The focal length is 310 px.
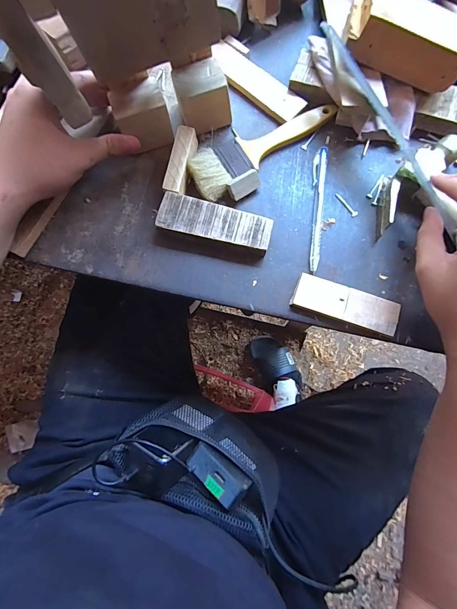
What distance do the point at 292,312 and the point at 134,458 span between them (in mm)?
239

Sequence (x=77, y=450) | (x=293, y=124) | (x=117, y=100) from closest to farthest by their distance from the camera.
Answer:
(x=117, y=100) → (x=293, y=124) → (x=77, y=450)

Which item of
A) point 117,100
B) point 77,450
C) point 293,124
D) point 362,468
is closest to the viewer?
point 117,100

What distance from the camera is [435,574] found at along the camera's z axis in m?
0.253

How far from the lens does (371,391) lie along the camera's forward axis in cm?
51.4

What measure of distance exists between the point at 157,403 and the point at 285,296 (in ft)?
0.815

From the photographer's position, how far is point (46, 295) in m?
0.980

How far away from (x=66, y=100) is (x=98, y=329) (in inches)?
10.51

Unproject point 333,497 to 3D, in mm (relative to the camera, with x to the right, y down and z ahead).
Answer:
(143, 261, 426)

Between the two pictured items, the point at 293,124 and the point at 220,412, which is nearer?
the point at 293,124

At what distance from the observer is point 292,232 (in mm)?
316

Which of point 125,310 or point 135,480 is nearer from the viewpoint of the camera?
point 135,480

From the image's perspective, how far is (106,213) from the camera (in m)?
0.329

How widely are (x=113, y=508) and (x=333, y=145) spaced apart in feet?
1.407

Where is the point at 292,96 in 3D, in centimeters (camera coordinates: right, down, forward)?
(6.9, -22.6, 33.6)

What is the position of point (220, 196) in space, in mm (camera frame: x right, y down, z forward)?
(-8, -110, 320)

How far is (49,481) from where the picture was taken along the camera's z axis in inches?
15.48

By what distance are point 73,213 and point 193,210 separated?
130mm

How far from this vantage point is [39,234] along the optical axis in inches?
12.77

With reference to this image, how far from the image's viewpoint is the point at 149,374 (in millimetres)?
438

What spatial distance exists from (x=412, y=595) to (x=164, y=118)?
48.8 centimetres

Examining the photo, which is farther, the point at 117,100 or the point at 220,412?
the point at 220,412

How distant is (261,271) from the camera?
309 millimetres
